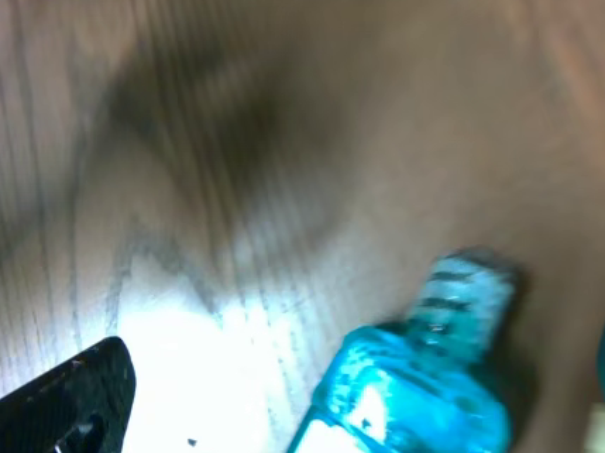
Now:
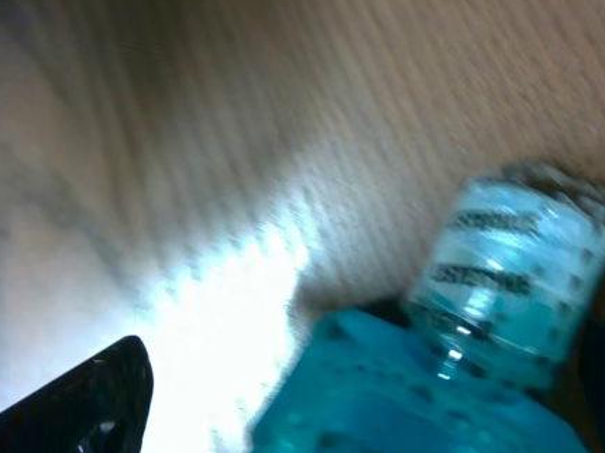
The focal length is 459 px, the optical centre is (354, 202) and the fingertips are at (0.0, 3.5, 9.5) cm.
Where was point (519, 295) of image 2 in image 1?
[462, 313]
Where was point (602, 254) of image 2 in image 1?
[506, 294]
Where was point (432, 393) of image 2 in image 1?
[418, 365]
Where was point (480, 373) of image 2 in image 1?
[442, 354]
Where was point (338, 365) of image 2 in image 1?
[371, 349]
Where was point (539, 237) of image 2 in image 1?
[473, 285]
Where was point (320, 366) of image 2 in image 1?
[360, 349]
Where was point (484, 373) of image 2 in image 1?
[444, 354]
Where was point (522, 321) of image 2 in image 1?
[464, 326]
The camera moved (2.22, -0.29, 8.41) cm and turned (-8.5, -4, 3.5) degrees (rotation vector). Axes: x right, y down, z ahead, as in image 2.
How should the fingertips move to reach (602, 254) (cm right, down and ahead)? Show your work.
Same point in image 1: (506, 294)
Lens distortion: small
With the camera's turn undone = (506, 294) rotated by (8.5, 4, -3.5) degrees = (543, 216)
Disparity in x = 543 - 602 = -59 px
Pixels from centre = 543 - 354 = 189 px
Depth = (focal length · move right - pixels from centre · move ahead) / disparity = (459 · 2.22 - 189 · 8.41) / (-59) = (1018.98 - 1589.49) / (-59) = -570.51 / (-59) = 9.7 cm
Right of the camera = (x - centre x) · depth / focal length = (602 - 354) · 9.7 / 459 = 5.2 cm
Down from the camera = (y - centre y) · depth / focal length = (254 - 202) · 9.7 / 459 = 1.1 cm
From the fingertips = (right, down, depth) - fingertips = (5.2, 1.1, 9.7) - (0.0, 3.5, 9.5) = (5.2, -2.4, 0.2) cm
Between the fingers? no
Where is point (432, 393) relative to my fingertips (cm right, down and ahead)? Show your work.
Same point in image 1: (418, 365)
Lens distortion: small
With the camera's turn undone = (418, 365) rotated by (8.5, 4, -3.5) degrees = (455, 288)
Disparity in y = 288 - 393 = -105 px
Pixels from centre = 288 - 202 = 86 px
Depth = (focal length · move down - pixels from centre · move ahead) / disparity = (459 · (-0.29) - 86 · 8.41) / (-105) = (-133.11 - 723.26) / (-105) = -856.37 / (-105) = 8.2 cm
Right of the camera = (x - centre x) · depth / focal length = (432 - 354) · 8.2 / 459 = 1.4 cm
Down from the camera = (y - centre y) · depth / focal length = (393 - 202) · 8.2 / 459 = 3.4 cm
From the fingertips = (right, down, depth) - fingertips = (1.4, 3.4, 8.2) - (0.0, 3.5, 9.5) = (1.4, -0.1, -1.3) cm
Between the fingers? yes
